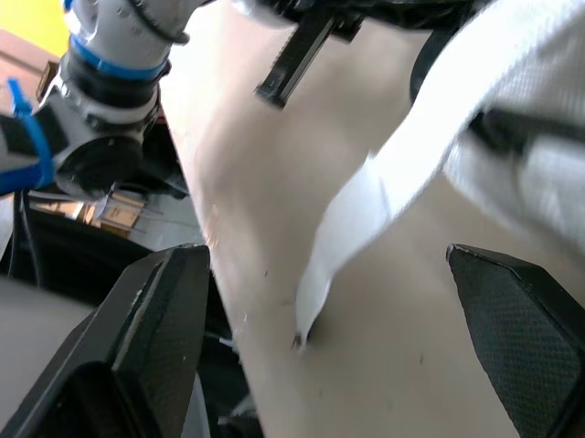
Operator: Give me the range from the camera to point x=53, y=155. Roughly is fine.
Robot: 25 cm.
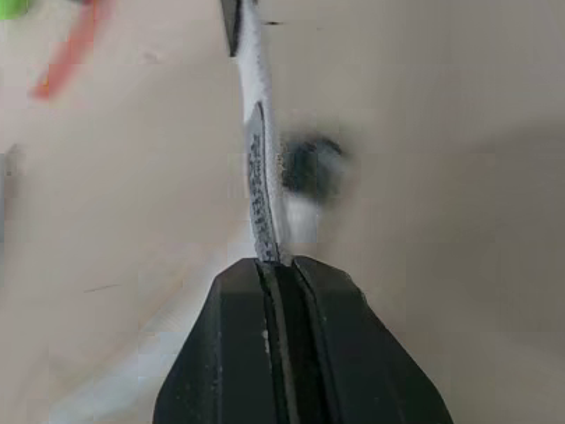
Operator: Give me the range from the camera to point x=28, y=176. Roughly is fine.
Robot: 38 cm.
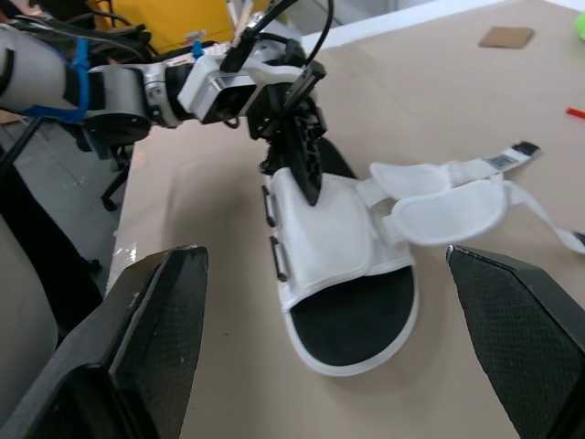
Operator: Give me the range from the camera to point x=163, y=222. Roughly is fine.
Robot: 41 cm.
